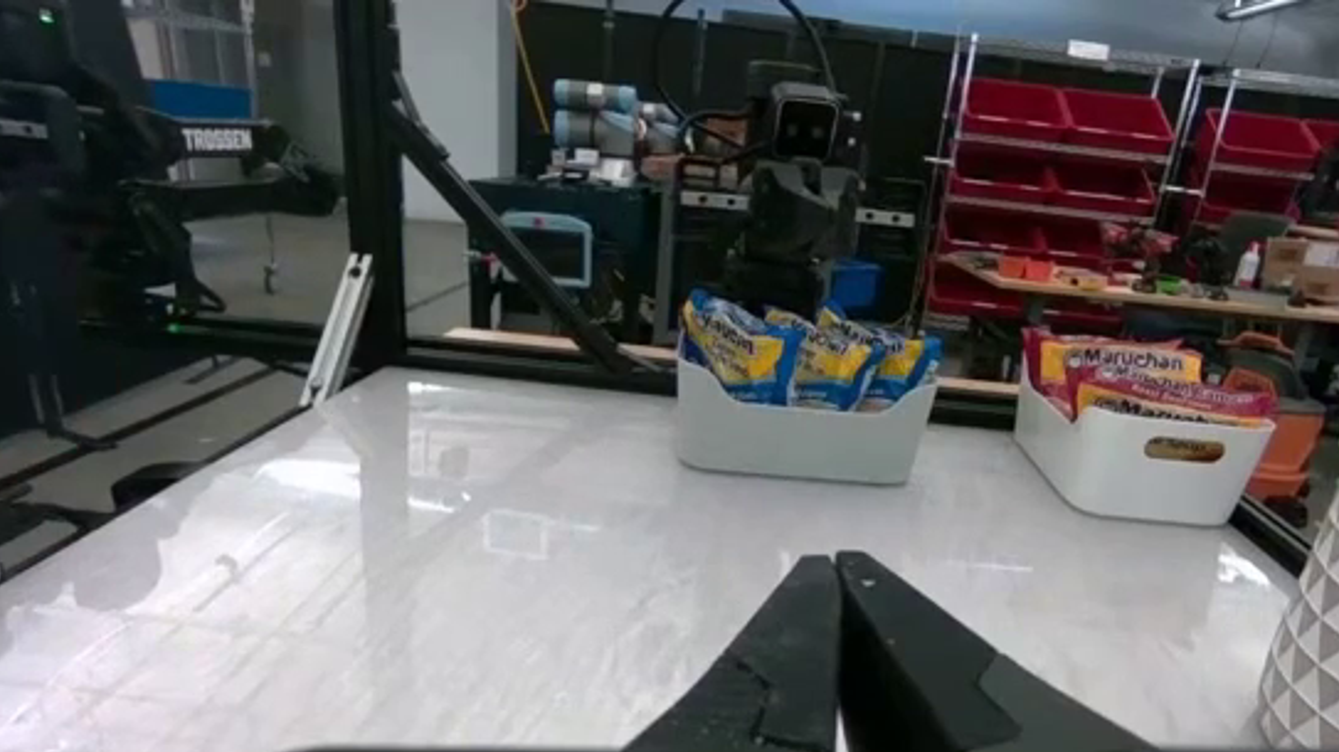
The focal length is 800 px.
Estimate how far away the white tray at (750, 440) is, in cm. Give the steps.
True size ~ 18.1 cm
Edges: (676, 413), (922, 437)
Size in the image = sqrt((922 - 676)**2 + (437 - 413)**2) = 247 px
Distance = focal length * true size / size in the image = 800 * 18.1 / 247 = 58.6 cm
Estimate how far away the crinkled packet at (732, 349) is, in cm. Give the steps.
True size ~ 8.4 cm
Edges: (684, 330), (794, 374)
Size in the image = sqrt((794 - 684)**2 + (374 - 330)**2) = 118 px
Distance = focal length * true size / size in the image = 800 * 8.4 / 118 = 56.9 cm
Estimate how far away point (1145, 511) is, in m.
0.574
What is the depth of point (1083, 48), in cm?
422.6
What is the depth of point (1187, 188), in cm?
423.7
